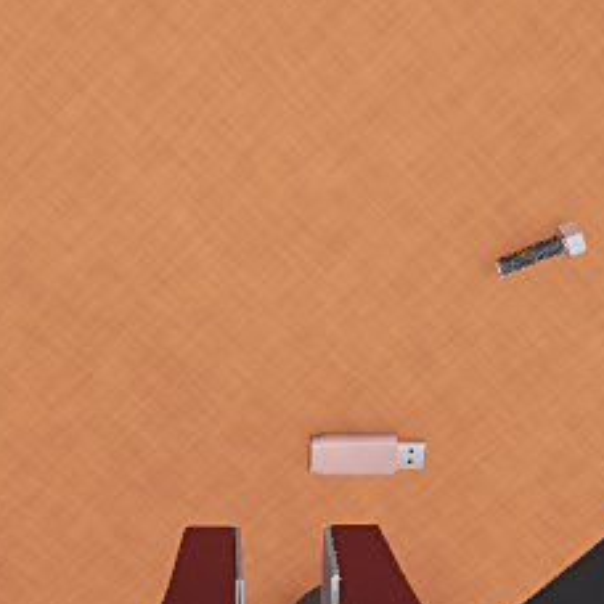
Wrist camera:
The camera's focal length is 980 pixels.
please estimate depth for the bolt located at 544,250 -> 386 mm.
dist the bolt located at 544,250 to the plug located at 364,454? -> 108 mm.
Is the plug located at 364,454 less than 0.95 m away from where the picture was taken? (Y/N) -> Y.
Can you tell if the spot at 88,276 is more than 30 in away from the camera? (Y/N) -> N.
